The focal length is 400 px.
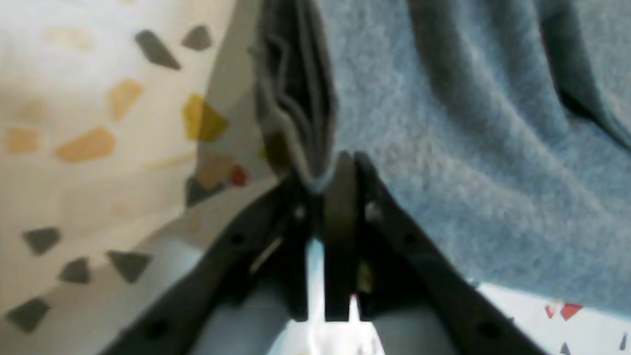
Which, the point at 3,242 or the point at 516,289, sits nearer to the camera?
the point at 3,242

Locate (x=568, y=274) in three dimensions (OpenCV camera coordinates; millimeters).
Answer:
(108, 42, 162)

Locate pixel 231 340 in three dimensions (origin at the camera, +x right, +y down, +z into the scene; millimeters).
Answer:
(-16, 32, 76)

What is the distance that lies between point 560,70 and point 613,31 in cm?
4.3

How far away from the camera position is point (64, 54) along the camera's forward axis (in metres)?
0.101

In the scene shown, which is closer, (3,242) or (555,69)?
(3,242)

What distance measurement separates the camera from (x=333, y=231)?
0.095 metres

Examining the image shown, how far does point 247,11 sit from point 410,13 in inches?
2.10

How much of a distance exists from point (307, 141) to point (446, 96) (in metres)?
0.055

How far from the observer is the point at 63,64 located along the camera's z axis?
100 millimetres

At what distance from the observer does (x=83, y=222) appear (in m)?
0.102

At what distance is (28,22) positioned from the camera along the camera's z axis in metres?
0.098

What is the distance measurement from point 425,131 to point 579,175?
0.290 ft

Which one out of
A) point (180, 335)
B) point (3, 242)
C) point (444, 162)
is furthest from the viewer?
point (444, 162)

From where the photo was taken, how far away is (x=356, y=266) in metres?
0.099

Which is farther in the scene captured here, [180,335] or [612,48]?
[612,48]

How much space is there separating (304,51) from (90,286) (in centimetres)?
8.6

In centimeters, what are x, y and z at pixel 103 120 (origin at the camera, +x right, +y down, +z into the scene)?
(-5.4, -1.4, 10.4)

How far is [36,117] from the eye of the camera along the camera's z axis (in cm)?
9.8

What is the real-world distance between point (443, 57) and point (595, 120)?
3.55 inches

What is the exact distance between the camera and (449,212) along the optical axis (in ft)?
0.443

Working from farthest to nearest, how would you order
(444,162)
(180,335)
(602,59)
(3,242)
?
(602,59), (444,162), (3,242), (180,335)

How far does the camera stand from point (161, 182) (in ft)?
0.356
